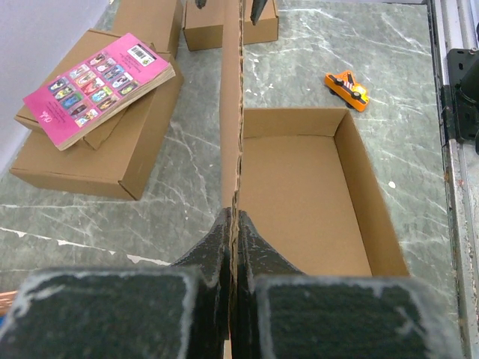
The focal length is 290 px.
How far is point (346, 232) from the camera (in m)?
0.395
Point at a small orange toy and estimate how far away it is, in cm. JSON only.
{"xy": [343, 85], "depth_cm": 49.0}
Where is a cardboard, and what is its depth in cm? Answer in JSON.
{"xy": [115, 171], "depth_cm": 40.9}
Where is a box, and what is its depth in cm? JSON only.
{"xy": [202, 24], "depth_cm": 55.0}
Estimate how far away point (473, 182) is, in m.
0.416
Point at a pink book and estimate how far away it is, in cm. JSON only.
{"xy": [70, 106], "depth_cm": 41.9}
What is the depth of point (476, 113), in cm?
45.0
